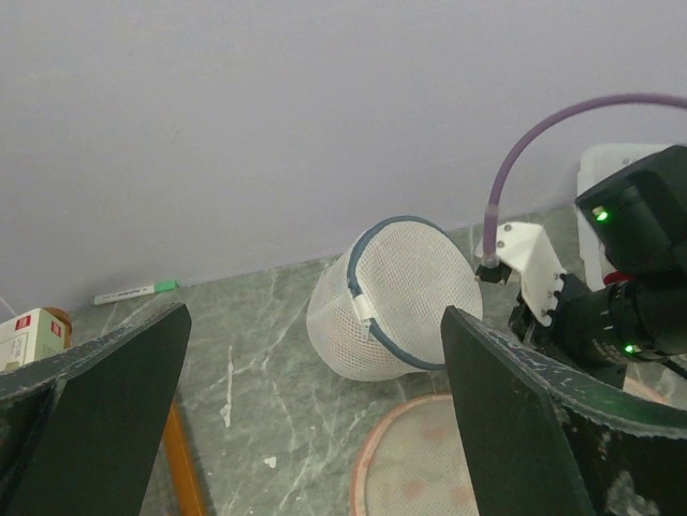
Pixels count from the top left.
The surface at 470,38 — depth? In millimeters, please.
That's 492 mm.
How far is the surface at 125,302 from me, looking through this camera? In millimeters, please.
Estimated at 641 mm.
Which sits in front relative to the camera, the surface at 456,434 or the surface at 549,130?
The surface at 456,434 sits closer.
Along the viewing direction, how far away is the surface at 472,371? In millimeters, please.
116 mm or so.
